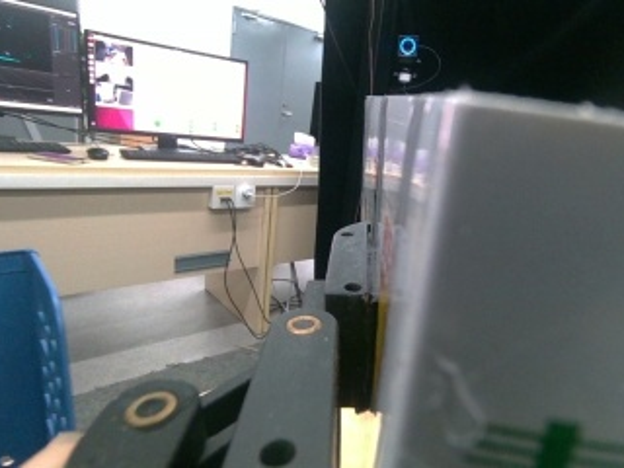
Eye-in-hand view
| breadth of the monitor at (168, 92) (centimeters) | 35.7 |
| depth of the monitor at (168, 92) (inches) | 67.4 |
